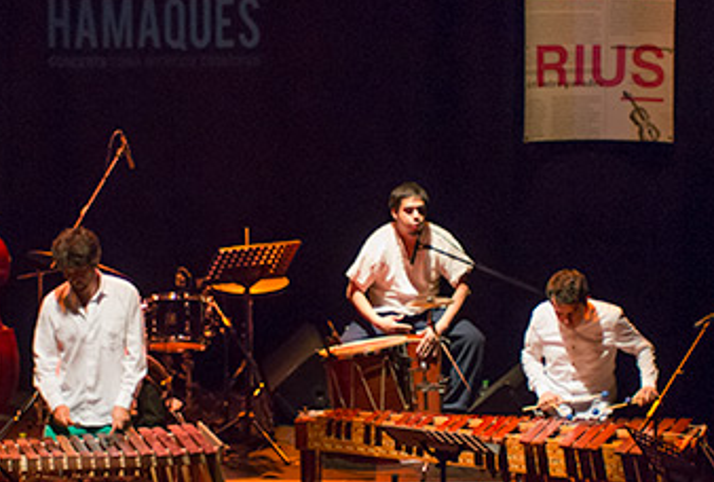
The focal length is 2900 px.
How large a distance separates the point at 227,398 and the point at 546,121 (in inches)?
101

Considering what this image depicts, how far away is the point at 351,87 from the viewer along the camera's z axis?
17.2 metres

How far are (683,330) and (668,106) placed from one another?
1335mm

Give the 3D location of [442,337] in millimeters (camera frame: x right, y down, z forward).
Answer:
(463, 521, 15722)

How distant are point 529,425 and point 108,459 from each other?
1839mm

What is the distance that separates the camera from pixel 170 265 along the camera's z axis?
57.3 ft

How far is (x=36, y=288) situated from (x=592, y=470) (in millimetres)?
6539

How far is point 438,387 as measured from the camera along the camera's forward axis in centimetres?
1472

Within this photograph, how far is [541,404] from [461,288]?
2591mm

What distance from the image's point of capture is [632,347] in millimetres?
13982

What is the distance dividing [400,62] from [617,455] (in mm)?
5997

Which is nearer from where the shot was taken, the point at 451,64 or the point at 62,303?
the point at 62,303

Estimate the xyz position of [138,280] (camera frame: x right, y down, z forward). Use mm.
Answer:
(-1319, 236, 17455)

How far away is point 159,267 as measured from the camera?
17.5 metres

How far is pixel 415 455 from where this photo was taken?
12131 millimetres

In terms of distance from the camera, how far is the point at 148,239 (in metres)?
17.5

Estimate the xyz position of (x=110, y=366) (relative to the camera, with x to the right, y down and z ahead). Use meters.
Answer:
(-1.10, 0.56, 12.92)

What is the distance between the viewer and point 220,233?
17.5 meters

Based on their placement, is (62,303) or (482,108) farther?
(482,108)

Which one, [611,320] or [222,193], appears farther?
[222,193]

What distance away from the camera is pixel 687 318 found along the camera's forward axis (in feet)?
56.1
